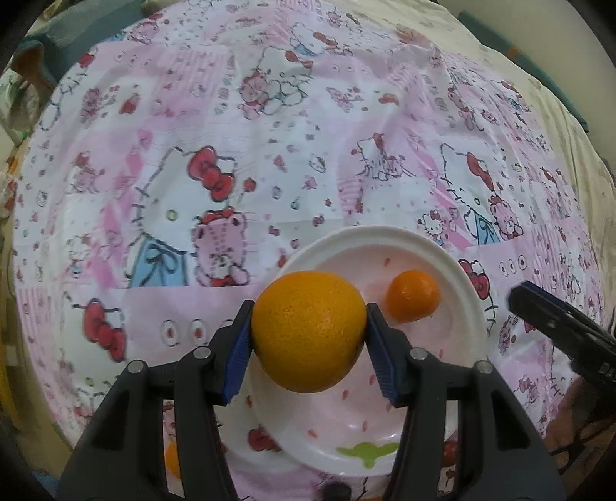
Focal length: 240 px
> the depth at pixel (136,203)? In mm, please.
159 mm
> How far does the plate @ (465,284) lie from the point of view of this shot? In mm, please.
175 mm
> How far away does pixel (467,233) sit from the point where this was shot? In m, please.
0.210 m
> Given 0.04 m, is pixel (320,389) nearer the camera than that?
Nope
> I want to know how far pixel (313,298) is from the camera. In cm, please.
9.5 cm
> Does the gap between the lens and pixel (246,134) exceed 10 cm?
Yep
